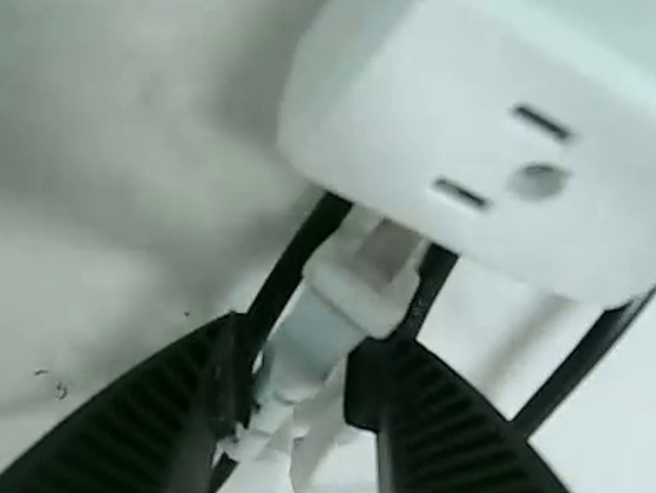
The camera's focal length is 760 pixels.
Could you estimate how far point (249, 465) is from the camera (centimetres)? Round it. 18 cm
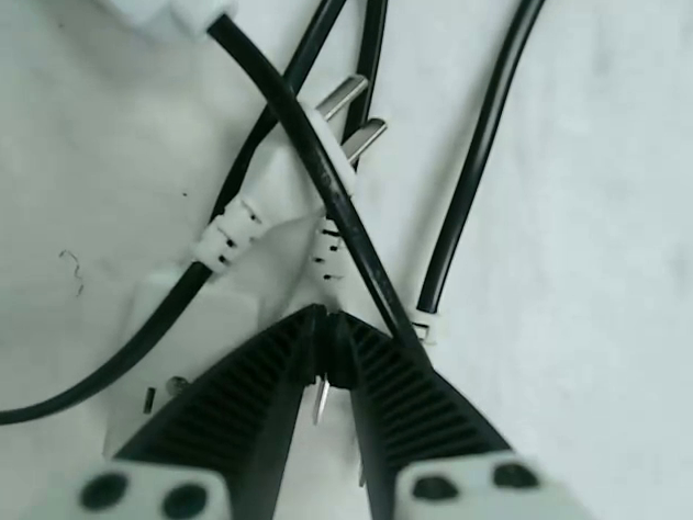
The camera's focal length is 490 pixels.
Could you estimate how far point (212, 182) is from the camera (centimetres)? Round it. 12 cm
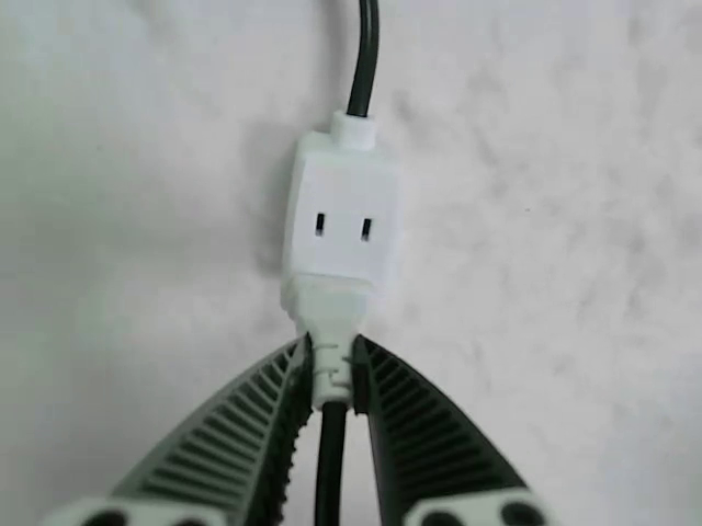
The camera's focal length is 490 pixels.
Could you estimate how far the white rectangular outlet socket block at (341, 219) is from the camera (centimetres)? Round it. 12 cm
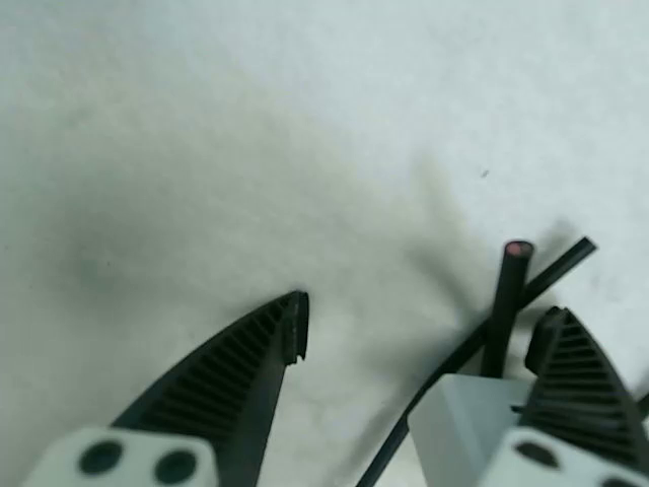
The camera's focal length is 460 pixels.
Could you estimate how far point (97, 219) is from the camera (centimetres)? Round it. 12 cm
